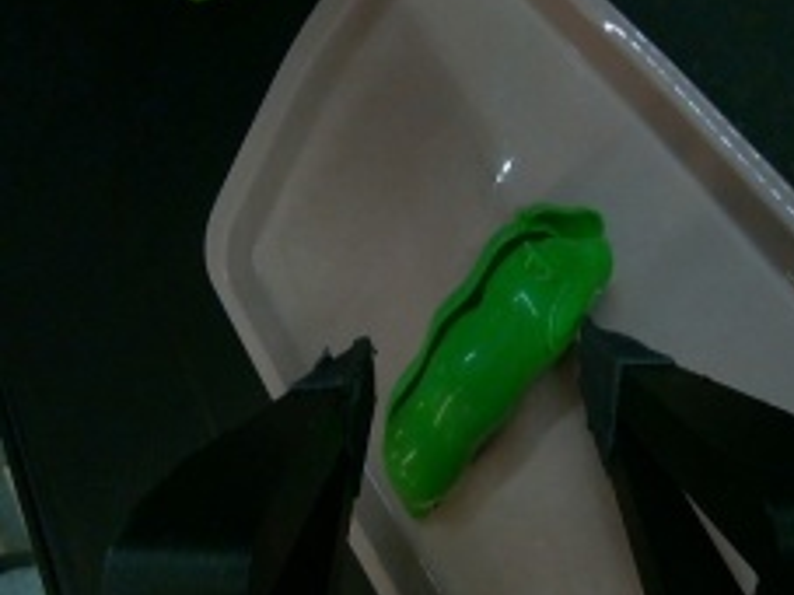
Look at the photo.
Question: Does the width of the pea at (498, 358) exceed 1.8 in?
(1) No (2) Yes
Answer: 1

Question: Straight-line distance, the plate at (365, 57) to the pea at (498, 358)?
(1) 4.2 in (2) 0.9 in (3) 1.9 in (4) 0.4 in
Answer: 1

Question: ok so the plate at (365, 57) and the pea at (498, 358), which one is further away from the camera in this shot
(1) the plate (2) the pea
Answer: 1

